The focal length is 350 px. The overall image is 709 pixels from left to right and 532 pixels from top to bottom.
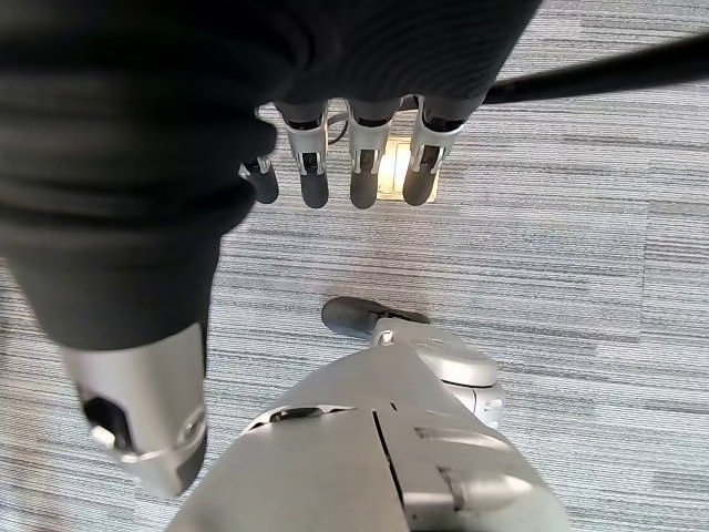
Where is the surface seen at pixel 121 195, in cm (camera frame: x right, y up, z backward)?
(-2.8, 1.1, -4.5)

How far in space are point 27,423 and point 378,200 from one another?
767 millimetres

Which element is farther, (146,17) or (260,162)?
(260,162)

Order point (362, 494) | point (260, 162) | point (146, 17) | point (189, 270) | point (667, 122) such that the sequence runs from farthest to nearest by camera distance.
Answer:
point (667, 122) > point (260, 162) > point (362, 494) > point (189, 270) > point (146, 17)

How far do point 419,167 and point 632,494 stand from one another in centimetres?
68.9

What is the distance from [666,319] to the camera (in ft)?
1.745

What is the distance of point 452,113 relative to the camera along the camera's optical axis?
0.358 ft

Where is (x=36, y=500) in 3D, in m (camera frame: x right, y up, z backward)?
(-0.574, -0.414, -0.655)

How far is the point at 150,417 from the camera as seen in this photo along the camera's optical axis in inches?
2.48

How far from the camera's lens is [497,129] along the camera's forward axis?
55.0 cm

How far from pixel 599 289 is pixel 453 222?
245mm

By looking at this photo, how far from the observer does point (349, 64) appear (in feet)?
0.215

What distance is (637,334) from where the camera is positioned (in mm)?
537

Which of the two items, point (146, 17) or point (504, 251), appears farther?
point (504, 251)

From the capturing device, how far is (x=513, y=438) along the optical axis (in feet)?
1.828

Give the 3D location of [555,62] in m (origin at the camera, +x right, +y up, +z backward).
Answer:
(0.329, 0.332, -0.528)

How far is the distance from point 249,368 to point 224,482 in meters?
0.523

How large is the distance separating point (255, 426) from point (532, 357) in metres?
0.547

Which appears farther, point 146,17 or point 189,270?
point 189,270

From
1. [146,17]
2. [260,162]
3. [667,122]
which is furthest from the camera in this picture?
[667,122]

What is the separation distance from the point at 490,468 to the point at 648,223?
633 millimetres

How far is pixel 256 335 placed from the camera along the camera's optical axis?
58.8 cm

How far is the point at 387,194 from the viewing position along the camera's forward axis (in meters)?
0.563
